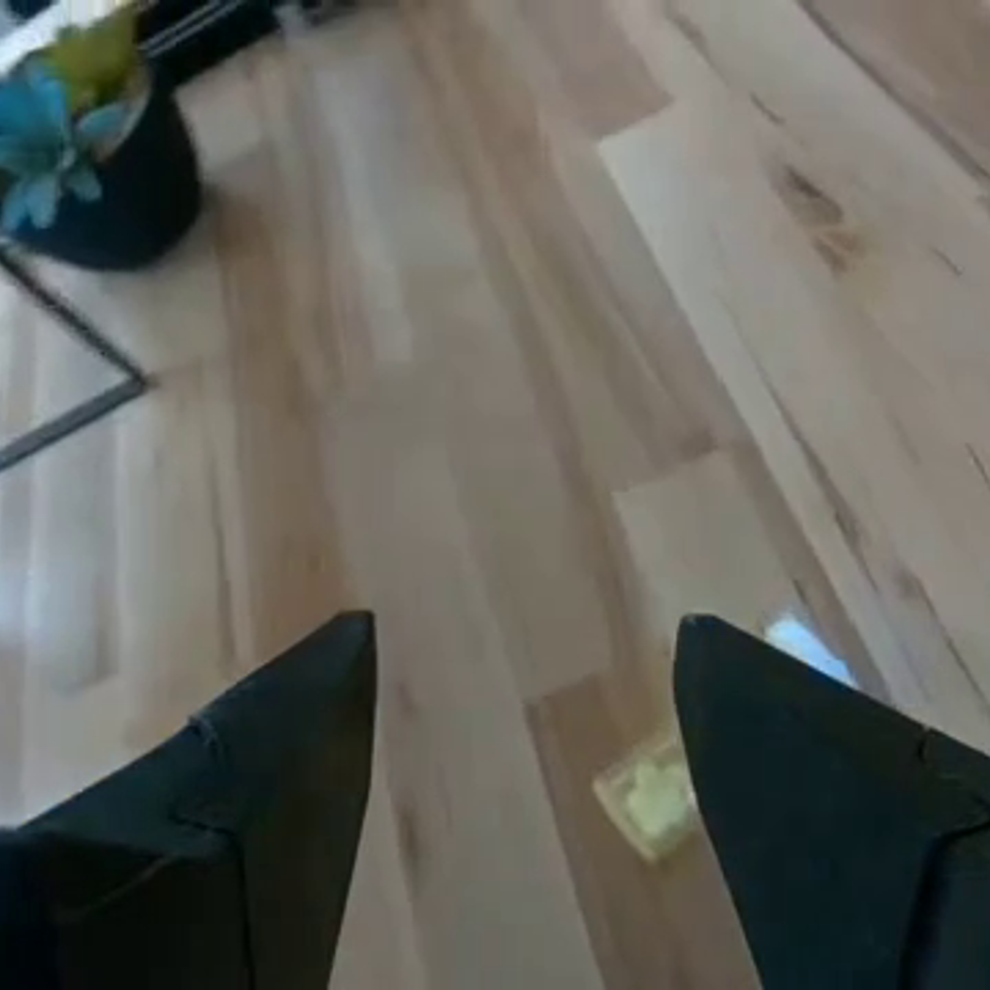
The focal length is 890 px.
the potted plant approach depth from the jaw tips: 27.4 cm
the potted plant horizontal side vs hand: Left
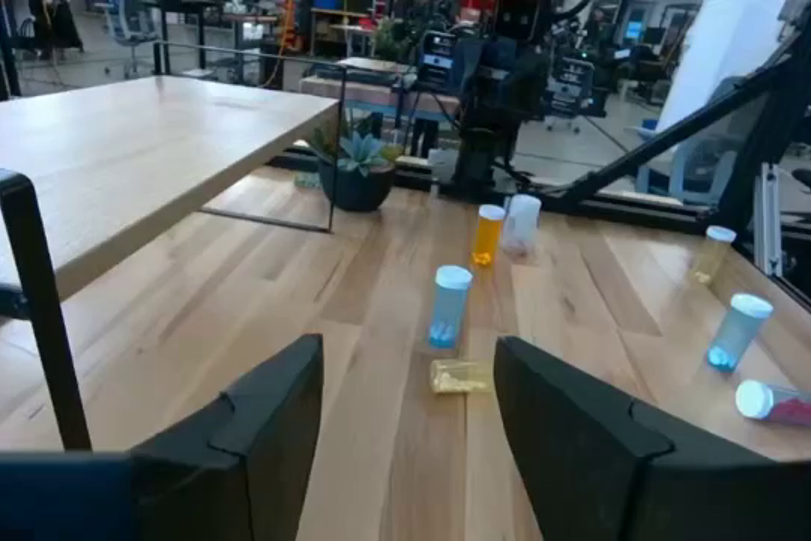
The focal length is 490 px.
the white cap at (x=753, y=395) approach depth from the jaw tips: 20.3 cm
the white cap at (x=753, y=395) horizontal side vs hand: Right
